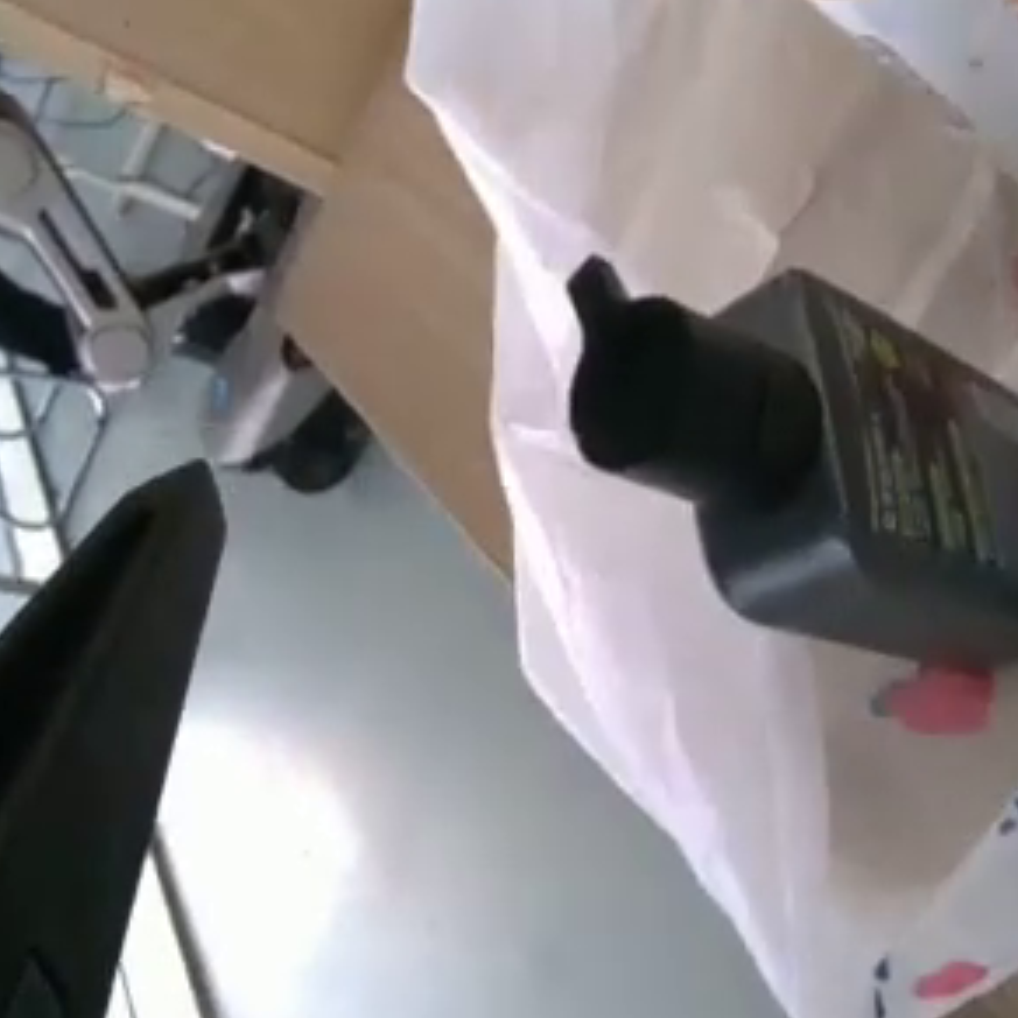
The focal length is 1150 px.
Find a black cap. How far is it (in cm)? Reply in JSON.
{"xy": [690, 400], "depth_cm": 17.9}
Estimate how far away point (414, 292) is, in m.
0.500
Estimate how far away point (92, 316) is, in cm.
176.8
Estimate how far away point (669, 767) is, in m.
0.238
